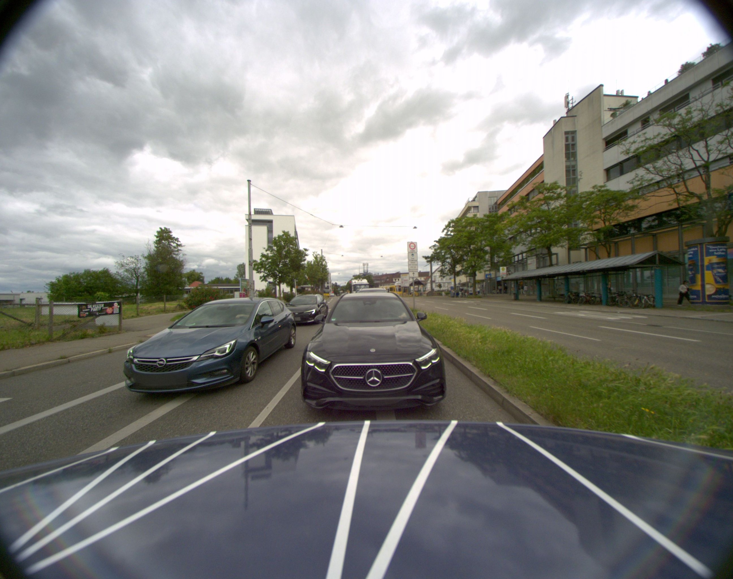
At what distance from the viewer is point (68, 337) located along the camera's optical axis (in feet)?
27.9

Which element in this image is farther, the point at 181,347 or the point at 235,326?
the point at 235,326

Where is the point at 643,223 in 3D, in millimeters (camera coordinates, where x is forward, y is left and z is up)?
(28057, -30037, 7476)

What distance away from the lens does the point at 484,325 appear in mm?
11909

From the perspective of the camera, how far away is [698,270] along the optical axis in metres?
15.1

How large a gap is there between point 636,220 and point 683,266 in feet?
42.1

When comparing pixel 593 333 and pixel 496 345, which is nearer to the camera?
pixel 496 345

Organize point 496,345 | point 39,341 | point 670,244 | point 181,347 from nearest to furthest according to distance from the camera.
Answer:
point 181,347
point 496,345
point 39,341
point 670,244

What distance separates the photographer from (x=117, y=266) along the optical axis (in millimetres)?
43566

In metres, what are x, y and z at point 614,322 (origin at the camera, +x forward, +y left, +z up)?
(13.32, -12.78, -1.56)

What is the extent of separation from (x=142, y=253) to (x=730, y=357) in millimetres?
62534

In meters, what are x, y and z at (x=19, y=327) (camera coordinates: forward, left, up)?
(11.27, 15.24, -1.55)

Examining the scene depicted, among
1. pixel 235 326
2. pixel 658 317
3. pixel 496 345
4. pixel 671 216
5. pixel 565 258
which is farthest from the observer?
pixel 565 258

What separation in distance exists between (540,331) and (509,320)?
366cm

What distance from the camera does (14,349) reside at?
24.0ft

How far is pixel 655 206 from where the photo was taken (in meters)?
24.5

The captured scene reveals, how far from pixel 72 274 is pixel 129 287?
6.72 metres

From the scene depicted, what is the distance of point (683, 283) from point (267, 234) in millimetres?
77643

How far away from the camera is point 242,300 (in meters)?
29.3

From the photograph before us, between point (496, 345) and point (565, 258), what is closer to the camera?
point (496, 345)

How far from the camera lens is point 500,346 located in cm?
523

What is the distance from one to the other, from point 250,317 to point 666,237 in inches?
1397

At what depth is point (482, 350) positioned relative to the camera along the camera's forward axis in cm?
541
